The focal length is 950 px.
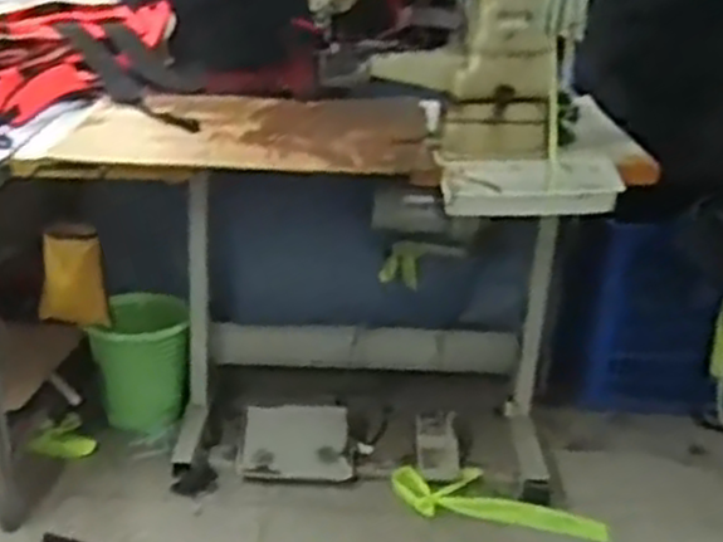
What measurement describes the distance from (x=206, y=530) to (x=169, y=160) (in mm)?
692

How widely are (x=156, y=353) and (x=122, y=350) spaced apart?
3.08 inches

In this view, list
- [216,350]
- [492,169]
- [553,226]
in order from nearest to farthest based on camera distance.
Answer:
[492,169] < [553,226] < [216,350]

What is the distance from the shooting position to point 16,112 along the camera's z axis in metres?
1.838

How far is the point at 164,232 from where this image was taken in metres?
1.981

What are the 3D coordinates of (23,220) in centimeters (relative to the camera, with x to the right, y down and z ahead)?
(-82.9, -12.6, 228.1)

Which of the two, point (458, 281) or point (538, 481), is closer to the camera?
point (538, 481)

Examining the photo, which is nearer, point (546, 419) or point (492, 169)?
point (492, 169)

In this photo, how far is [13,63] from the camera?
6.508 feet

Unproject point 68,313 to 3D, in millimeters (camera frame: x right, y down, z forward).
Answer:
(-552, 79, 1750)

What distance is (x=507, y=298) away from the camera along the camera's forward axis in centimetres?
206.1

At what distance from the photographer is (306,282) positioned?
2.149 meters

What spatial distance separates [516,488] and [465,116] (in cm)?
72.9

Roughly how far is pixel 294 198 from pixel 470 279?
15.98 inches

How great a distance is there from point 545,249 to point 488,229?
119mm

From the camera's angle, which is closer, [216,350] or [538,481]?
[538,481]

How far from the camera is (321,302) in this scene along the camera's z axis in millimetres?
2176

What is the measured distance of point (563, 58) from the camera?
83.59 inches

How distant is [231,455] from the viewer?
78.75 inches

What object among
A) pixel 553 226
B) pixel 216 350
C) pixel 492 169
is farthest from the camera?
pixel 216 350

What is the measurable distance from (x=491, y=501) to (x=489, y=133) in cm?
71.0

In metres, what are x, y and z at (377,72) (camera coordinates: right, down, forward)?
(0.022, -0.342, 1.750)

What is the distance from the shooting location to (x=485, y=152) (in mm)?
1720
